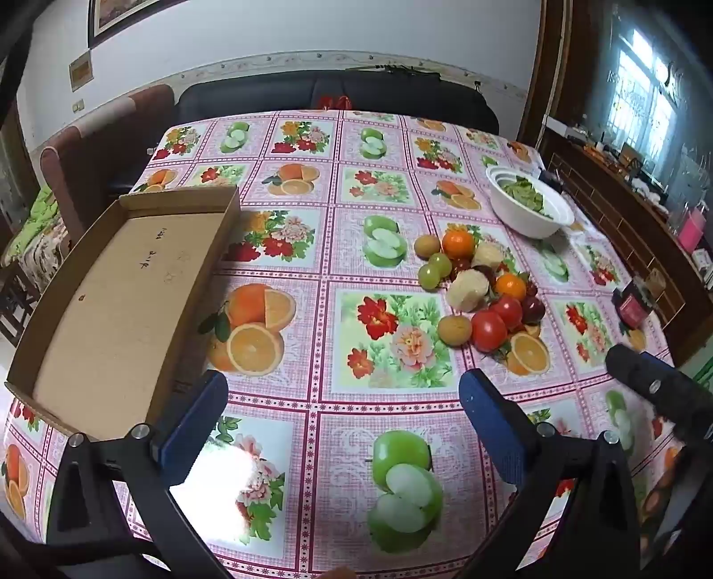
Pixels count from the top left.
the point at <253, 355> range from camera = 20 cm
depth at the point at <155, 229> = 29 cm
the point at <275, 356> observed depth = 20 cm
